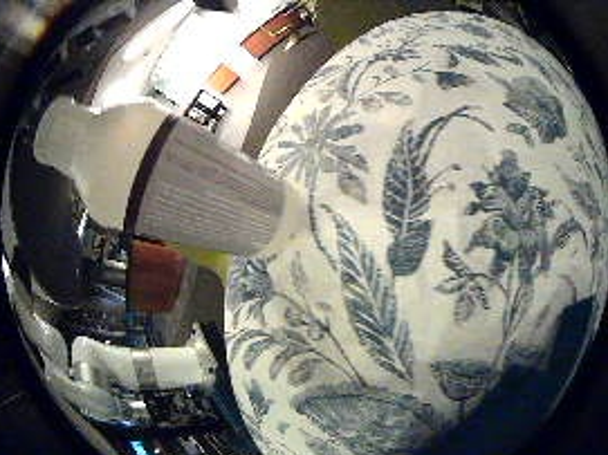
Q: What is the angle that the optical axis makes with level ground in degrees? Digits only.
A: 52
